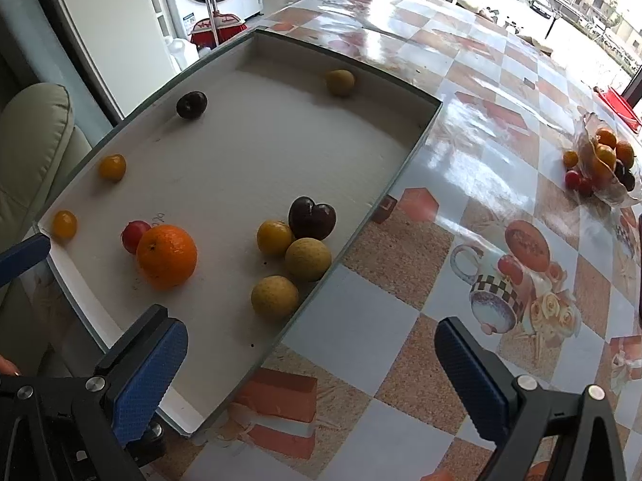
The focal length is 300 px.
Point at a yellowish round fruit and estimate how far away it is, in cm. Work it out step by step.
Pixel: (307, 258)
Edges: (293, 276), (321, 242)
Size in pixels = √((321 − 293)² + (276 − 242)²) = 44 px
True size ≈ 2.5 cm
Depth = focal length × true size ÷ size in pixels = 300 × 2.5 ÷ 44 = 17.0 cm
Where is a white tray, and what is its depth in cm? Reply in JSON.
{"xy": [270, 140], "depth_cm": 22.4}
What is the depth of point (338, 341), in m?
0.167
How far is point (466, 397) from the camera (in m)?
0.076
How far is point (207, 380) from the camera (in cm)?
15.3
